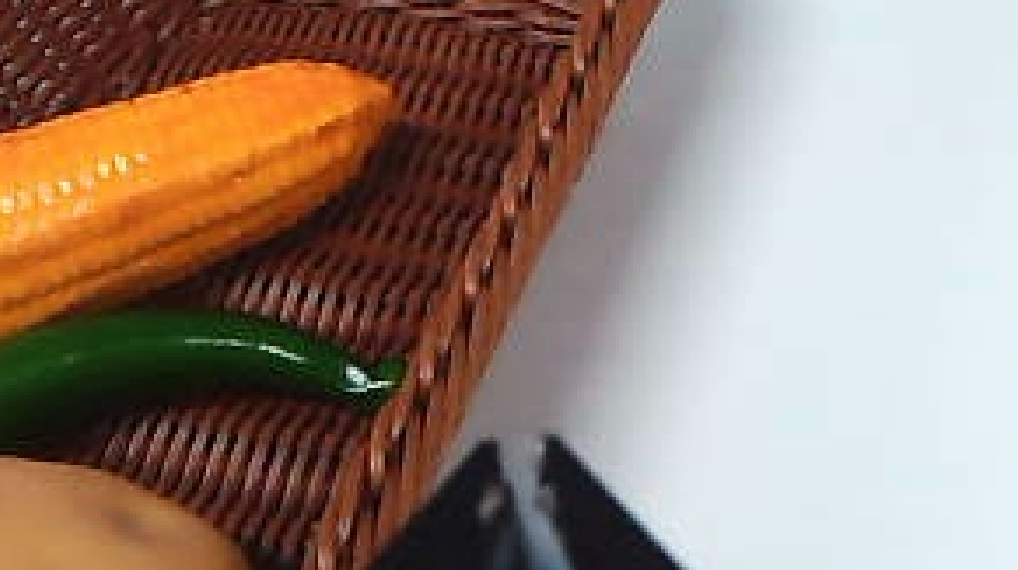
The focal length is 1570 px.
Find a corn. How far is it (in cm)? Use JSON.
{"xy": [29, 225], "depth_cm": 34.8}
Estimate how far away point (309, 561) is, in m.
0.272
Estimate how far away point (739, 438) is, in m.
0.354
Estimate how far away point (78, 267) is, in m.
0.351
